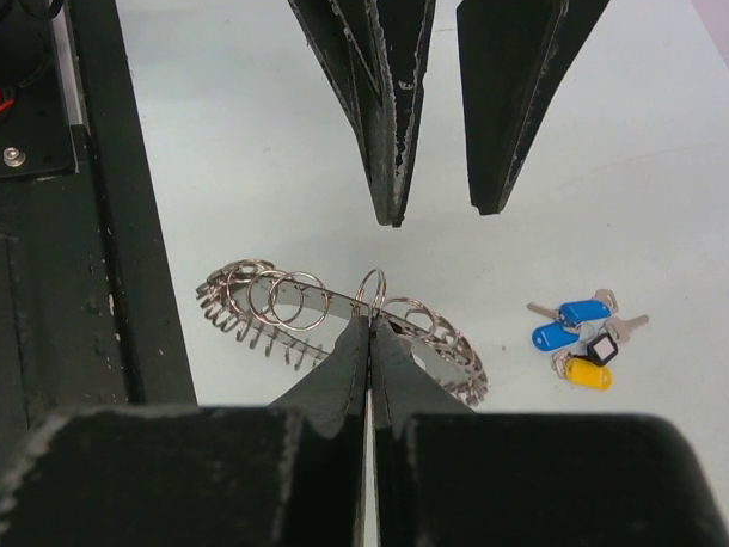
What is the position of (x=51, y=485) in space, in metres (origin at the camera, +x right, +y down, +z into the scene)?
(-0.021, 0.014, 0.032)

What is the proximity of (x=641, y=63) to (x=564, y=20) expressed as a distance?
0.567 metres

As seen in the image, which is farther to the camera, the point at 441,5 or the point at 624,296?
the point at 441,5

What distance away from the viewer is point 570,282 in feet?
1.420

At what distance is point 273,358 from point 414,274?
136 mm

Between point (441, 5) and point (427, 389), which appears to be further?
point (441, 5)

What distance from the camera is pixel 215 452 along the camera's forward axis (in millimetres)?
33

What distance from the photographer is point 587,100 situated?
50.8 centimetres

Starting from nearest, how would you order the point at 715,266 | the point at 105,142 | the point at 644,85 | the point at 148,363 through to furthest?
the point at 148,363 < the point at 105,142 < the point at 715,266 < the point at 644,85

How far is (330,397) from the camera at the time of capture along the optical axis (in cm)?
8.4

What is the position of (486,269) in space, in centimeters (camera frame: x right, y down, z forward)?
(11.0, -0.4, 41.6)

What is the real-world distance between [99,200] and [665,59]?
0.641m

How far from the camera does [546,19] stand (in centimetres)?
10.1

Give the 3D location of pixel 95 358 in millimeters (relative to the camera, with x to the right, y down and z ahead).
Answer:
(-186, 59, 323)

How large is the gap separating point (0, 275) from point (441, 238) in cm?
33.4

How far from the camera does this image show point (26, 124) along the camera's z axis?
0.355 meters

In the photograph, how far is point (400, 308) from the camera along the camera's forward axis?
1.268 feet

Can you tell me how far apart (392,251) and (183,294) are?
170 millimetres

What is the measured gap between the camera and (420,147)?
1.438ft

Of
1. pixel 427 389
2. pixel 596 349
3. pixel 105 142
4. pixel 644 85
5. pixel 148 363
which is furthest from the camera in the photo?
pixel 644 85

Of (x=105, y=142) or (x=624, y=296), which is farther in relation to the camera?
(x=624, y=296)

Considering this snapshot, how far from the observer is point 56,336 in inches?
12.65

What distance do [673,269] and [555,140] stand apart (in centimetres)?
17.9
